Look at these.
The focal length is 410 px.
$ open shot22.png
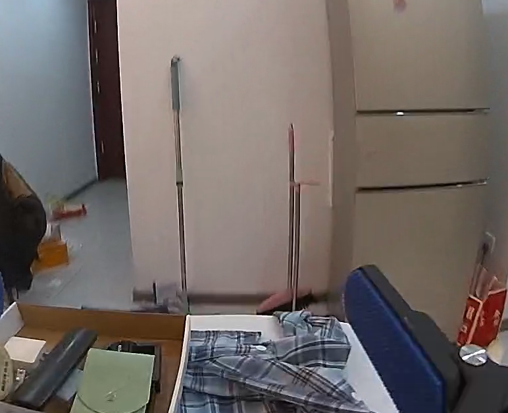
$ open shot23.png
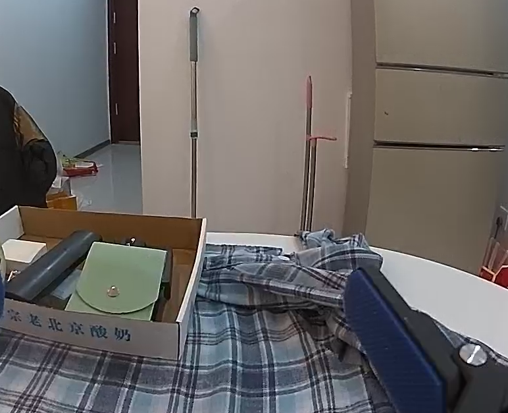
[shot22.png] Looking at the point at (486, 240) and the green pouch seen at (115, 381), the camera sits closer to the green pouch seen at (115, 381).
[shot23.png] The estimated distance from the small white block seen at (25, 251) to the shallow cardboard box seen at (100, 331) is 16 cm.
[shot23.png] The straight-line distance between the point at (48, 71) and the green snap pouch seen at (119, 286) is 333 cm.
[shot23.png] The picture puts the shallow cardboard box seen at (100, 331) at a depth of 28 cm.
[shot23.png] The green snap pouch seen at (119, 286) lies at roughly 32 cm from the camera.
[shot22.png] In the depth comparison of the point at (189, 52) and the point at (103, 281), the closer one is the point at (189, 52).
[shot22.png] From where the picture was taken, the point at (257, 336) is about 51 cm away.
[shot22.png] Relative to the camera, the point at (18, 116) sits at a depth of 280 cm.
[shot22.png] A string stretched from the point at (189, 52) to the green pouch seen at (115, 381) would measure 156 cm.
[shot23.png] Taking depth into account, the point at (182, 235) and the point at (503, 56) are 128 cm apart.
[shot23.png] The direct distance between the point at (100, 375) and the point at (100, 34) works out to 448 cm.
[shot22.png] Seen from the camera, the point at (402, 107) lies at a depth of 124 cm.
